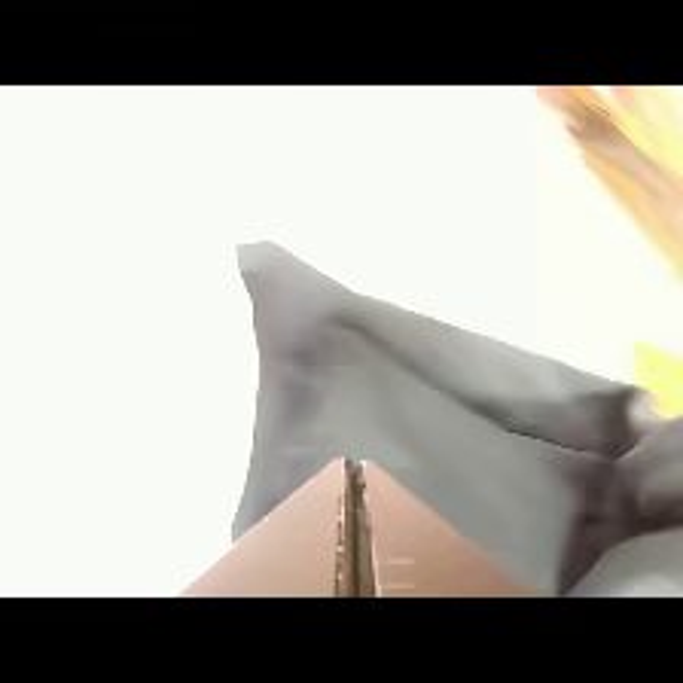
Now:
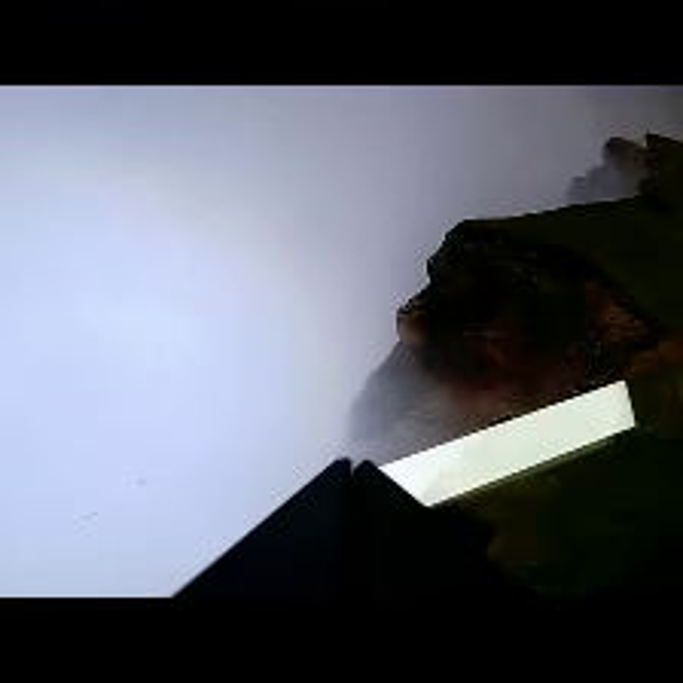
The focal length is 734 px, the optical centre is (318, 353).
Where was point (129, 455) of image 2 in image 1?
out of view
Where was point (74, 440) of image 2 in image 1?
out of view
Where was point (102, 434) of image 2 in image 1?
out of view
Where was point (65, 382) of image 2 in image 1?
out of view
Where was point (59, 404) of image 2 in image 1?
out of view
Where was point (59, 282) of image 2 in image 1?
out of view
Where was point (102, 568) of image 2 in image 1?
out of view
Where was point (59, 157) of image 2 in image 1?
out of view
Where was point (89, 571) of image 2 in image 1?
out of view
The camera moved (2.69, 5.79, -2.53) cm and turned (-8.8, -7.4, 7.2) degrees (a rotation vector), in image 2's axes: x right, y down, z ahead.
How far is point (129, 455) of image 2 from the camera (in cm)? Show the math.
In image 1: out of view, so can't triangulate
Estimated depth ≈ 42.9 cm
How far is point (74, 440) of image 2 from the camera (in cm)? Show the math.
In image 1: out of view, so can't triangulate
Estimated depth ≈ 41.9 cm
